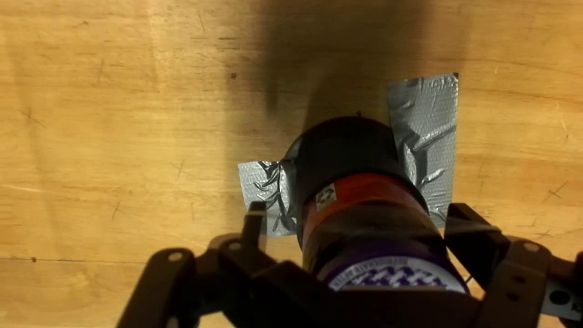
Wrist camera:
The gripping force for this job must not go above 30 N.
1. Need depth of the spot at pixel [173, 107] from the camera.
In this image, the depth of the spot at pixel [173, 107] is roughly 24.0 cm.
2. what is distance of the spot at pixel [201, 275] to the camera
The camera's distance to the spot at pixel [201, 275] comes out to 10.9 cm.
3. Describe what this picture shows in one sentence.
Black gripper fingers are spread around a dark jar-like container with red and purple parts, on a wooden surface with silver tape stuck beside it.
4. Which is nearer to us in this shot, the jar near [369, 222] or the spot at pixel [148, 137]?
Of the jar near [369, 222] and the spot at pixel [148, 137], the one in front from the camera's view is the jar near [369, 222].
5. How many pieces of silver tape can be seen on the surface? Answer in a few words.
Two pieces of tape
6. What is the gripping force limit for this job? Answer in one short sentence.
The gripping force limit is 30 N.
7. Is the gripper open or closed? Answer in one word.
Open
